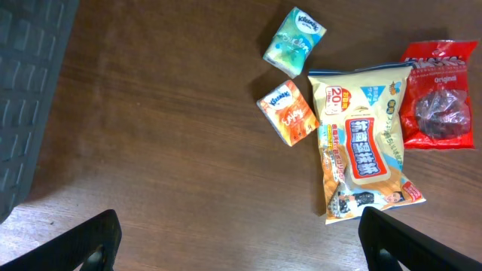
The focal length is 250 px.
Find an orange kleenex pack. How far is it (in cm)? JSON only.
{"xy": [285, 108], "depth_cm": 32.0}
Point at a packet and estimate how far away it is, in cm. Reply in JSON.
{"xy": [358, 96], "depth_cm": 32.5}
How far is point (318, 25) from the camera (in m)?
0.317
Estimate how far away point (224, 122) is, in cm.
34.0
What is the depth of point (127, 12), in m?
0.316
